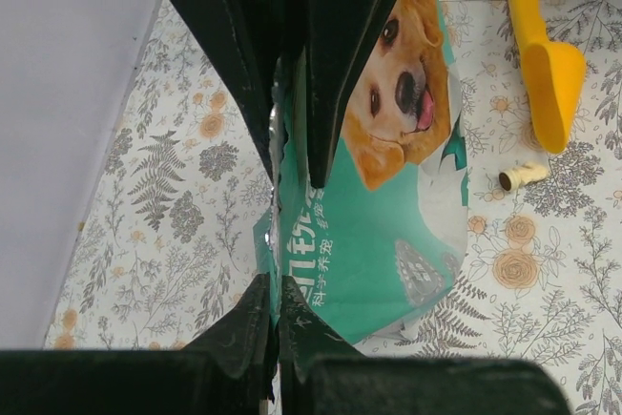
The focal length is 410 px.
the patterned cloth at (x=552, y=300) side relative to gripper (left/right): Right
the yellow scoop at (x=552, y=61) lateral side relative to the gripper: Right
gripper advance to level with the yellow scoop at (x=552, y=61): 28.8 cm
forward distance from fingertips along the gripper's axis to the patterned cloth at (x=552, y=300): 11.7 cm
